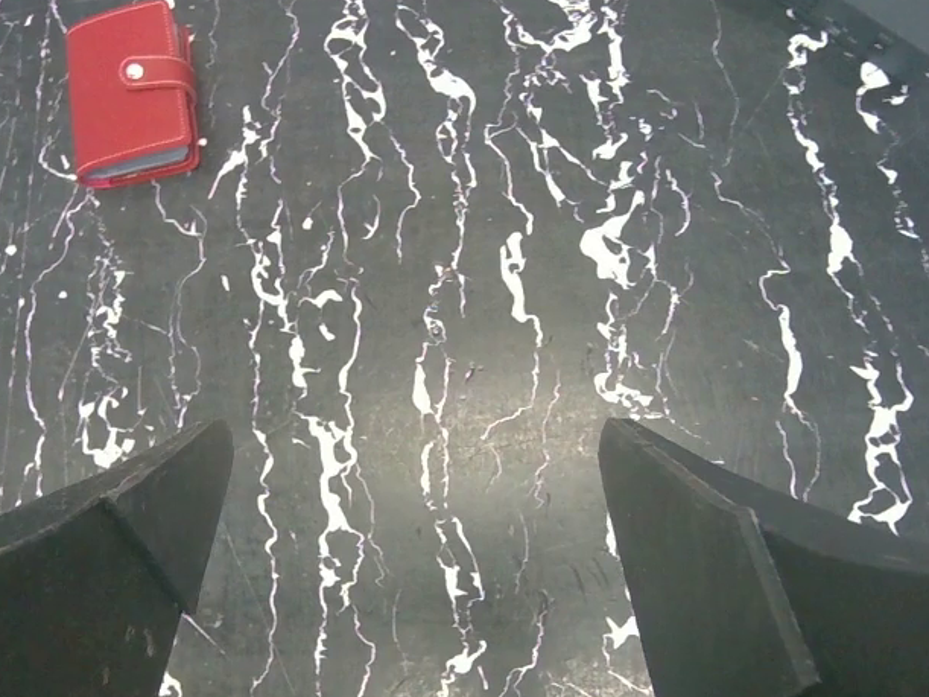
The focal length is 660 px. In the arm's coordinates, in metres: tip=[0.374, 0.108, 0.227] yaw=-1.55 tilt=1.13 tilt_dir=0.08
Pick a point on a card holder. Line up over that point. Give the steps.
Card holder: at (133, 82)
Going straight down, the gripper lands at: (452, 480)
Error right in the image ≈ -0.183 m
Error up in the image ≈ 0.235 m
Image right, in the arm's axes = (cos(yaw), sin(yaw)) = (cos(-1.55), sin(-1.55)) = (0.021, -1.000)
Image up, in the arm's axes = (-sin(yaw), cos(yaw)) = (1.000, 0.021)
Move = error right × image right + error up × image up = -0.183 × (0.021, -1.000) + 0.235 × (1.000, 0.021) = (0.231, 0.188) m
Goal = tip + move = (0.374, 0.108) + (0.231, 0.188) = (0.605, 0.296) m
Distance to move = √(0.231² + 0.188²) = 0.298 m
Lined up before moving (within 0.02 m)? 0.298 ≥ 0.02, so no
